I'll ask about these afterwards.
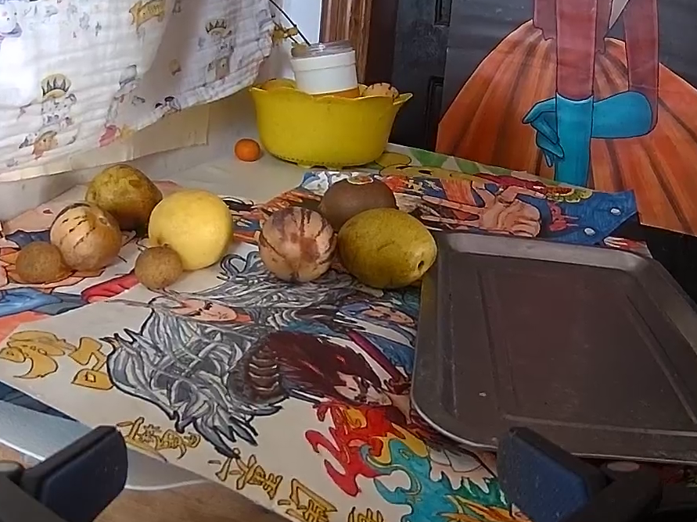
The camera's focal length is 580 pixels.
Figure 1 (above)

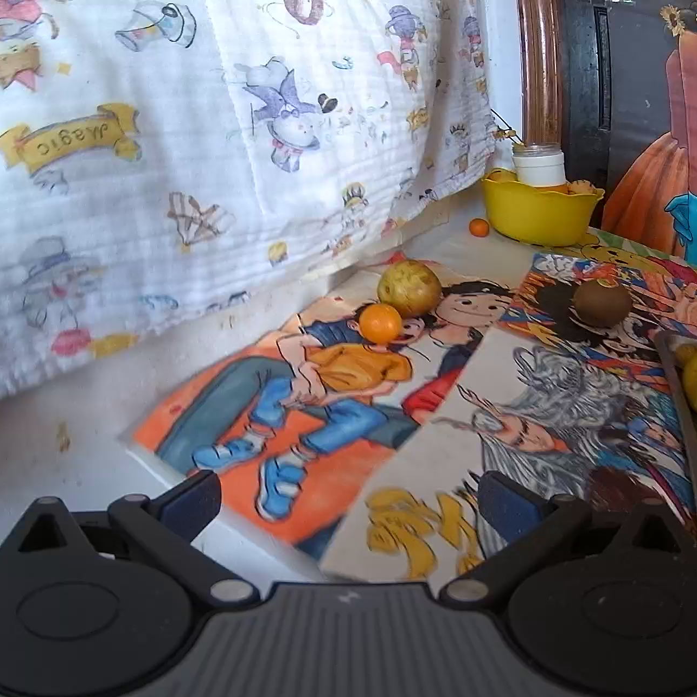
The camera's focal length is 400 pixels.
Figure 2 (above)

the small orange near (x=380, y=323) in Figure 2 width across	1.5 inches
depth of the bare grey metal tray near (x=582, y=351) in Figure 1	12.7 inches
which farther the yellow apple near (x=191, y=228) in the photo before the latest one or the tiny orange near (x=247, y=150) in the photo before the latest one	the tiny orange
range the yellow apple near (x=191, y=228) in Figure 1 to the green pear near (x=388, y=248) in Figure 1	5.0 inches
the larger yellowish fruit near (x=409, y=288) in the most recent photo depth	13.4 inches
